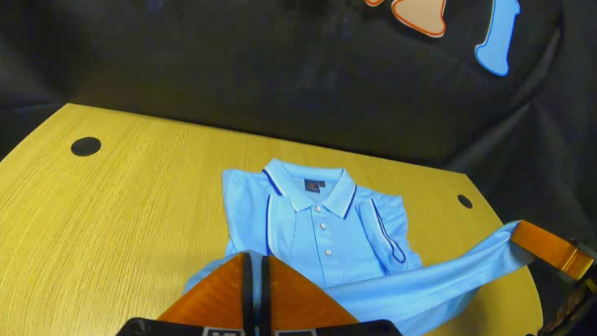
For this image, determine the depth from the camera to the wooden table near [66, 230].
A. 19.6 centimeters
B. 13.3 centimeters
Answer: A. 19.6 centimeters
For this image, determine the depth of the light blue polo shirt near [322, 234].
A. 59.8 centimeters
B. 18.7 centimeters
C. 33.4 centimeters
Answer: C. 33.4 centimeters
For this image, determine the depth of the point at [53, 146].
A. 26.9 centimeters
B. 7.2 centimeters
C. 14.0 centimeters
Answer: A. 26.9 centimeters
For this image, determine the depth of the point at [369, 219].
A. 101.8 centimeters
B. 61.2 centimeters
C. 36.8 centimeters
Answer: C. 36.8 centimeters
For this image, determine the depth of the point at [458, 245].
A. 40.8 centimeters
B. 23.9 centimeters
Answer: A. 40.8 centimeters
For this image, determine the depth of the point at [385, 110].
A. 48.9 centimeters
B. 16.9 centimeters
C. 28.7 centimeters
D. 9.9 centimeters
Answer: A. 48.9 centimeters
